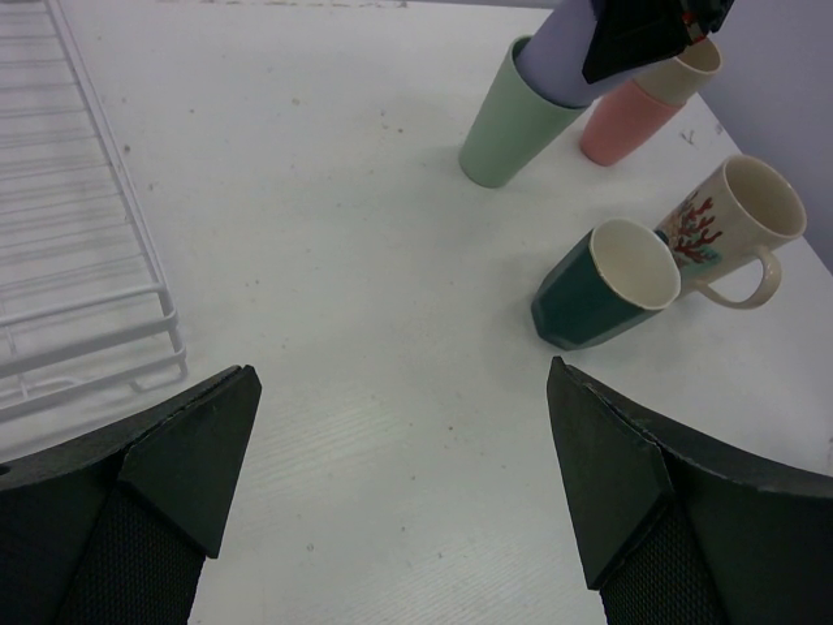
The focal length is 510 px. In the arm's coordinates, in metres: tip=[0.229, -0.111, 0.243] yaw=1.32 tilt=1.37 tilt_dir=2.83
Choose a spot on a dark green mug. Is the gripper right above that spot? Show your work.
Dark green mug: pixel (617, 279)
Where the gripper would land: (302, 517)
Gap right in the picture ≈ 0.221 m
Gap up in the picture ≈ 0.178 m
Picture right, in the arm's axes = (cos(yaw), sin(yaw)) = (cos(1.32), sin(1.32)) = (0.248, 0.969)
Picture up, in the arm's axes = (-sin(yaw), cos(yaw)) = (-0.969, 0.248)
Move = gap right × picture right + gap up × picture up = 0.221 × (0.248, 0.969) + 0.178 × (-0.969, 0.248) = (-0.118, 0.258) m
Goal = tip + move = (0.229, -0.111) + (-0.118, 0.258) = (0.111, 0.147) m
Distance to move = √((-0.118)² + 0.258²) = 0.284 m
Lined up (within 0.02 m)? 0.284 ≥ 0.02, so no
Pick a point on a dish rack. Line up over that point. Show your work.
Dish rack: pixel (87, 311)
Where the gripper would land: (302, 517)
Gap right in the picture ≈ -0.163 m
Gap up in the picture ≈ 0.126 m
Picture right, in the arm's axes = (cos(yaw), sin(yaw)) = (cos(1.32), sin(1.32)) = (0.248, 0.969)
Picture up, in the arm's axes = (-sin(yaw), cos(yaw)) = (-0.969, 0.248)
Move = gap right × picture right + gap up × picture up = -0.163 × (0.248, 0.969) + 0.126 × (-0.969, 0.248) = (-0.163, -0.127) m
Goal = tip + move = (0.229, -0.111) + (-0.163, -0.127) = (0.066, -0.238) m
Distance to move = √((-0.163)² + (-0.127)²) = 0.207 m
Lined up before moving (within 0.02 m)? 0.207 ≥ 0.02, so no
